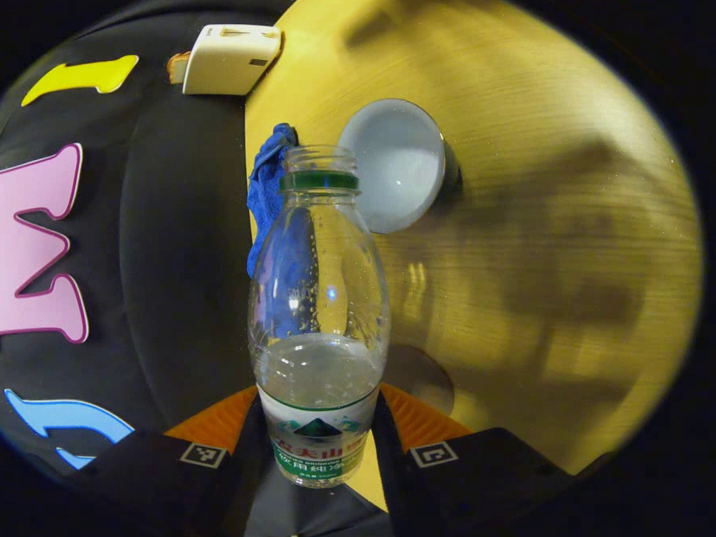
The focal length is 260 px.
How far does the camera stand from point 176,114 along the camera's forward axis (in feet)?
1.025

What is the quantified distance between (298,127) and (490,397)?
37.4cm

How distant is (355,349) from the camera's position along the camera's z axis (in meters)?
0.090

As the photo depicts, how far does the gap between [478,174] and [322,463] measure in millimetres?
199

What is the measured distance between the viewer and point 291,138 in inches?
10.54

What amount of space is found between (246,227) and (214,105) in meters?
0.327

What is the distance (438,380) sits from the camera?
17.2 cm

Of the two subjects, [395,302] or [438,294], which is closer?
[438,294]

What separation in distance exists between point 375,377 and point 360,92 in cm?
25.4

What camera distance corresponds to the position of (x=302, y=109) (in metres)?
0.269

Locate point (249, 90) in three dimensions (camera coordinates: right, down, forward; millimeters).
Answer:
(-211, -442, 390)

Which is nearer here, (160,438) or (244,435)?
(160,438)

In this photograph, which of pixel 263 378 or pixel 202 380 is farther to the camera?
pixel 202 380

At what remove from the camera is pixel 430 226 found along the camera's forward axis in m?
0.170

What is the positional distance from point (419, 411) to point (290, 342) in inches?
2.89

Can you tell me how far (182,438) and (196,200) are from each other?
42.9 centimetres

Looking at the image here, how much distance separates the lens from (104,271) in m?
0.241

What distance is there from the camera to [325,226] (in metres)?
0.087

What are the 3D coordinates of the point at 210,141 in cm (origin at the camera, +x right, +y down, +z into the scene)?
(-27.0, -28.2, 37.8)

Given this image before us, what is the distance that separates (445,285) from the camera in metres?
0.165

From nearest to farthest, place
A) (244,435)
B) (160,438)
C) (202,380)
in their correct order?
(160,438), (244,435), (202,380)

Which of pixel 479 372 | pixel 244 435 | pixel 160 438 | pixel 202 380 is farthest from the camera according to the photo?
pixel 202 380

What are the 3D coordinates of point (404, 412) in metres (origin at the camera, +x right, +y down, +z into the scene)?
(0.024, 0.075, 0.102)
